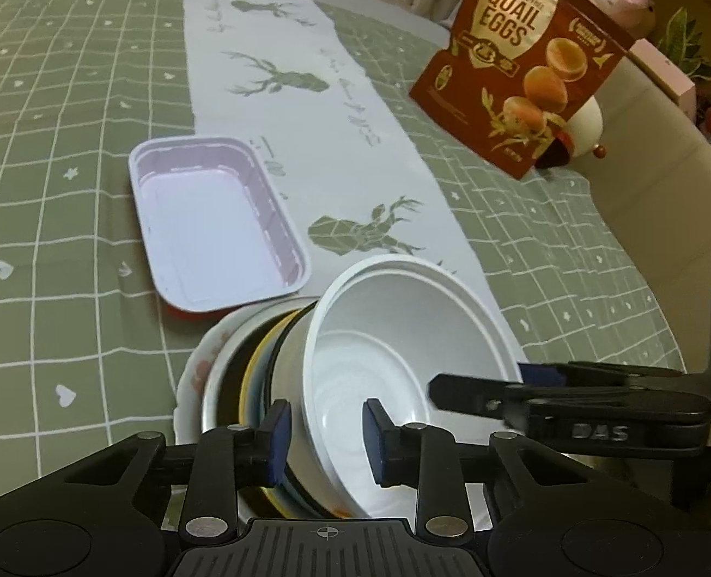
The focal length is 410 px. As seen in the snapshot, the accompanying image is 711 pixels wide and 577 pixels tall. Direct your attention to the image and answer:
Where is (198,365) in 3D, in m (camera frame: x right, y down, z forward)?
(-0.097, 0.047, 0.235)

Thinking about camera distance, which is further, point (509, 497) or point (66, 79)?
point (66, 79)

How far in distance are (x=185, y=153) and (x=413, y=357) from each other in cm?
27.4

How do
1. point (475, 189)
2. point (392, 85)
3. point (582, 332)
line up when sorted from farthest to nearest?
point (392, 85), point (475, 189), point (582, 332)

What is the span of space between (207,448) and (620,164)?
97.6 centimetres

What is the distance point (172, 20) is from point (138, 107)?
281 mm

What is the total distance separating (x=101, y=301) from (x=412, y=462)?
9.53 inches

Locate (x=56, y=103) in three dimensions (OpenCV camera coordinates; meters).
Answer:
(-0.311, -0.205, 0.314)

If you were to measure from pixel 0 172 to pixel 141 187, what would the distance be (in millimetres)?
143

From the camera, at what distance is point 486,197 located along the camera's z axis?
0.56 metres

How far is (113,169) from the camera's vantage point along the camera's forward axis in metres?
0.30

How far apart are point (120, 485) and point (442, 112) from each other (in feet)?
2.29

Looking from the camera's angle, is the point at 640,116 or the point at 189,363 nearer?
the point at 189,363

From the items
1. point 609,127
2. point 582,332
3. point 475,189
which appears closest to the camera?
point 582,332

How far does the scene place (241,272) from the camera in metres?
0.31

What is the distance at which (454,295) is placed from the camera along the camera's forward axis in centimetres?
20.3

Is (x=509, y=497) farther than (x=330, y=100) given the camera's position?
No

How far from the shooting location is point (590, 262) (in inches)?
24.64

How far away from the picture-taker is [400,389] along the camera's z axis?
19.6 cm

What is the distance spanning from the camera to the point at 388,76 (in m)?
0.66

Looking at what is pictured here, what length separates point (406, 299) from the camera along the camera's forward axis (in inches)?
7.78

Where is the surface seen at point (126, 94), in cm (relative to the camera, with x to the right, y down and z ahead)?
(-24.7, -22.1, 36.3)

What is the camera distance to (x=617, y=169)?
2.491ft
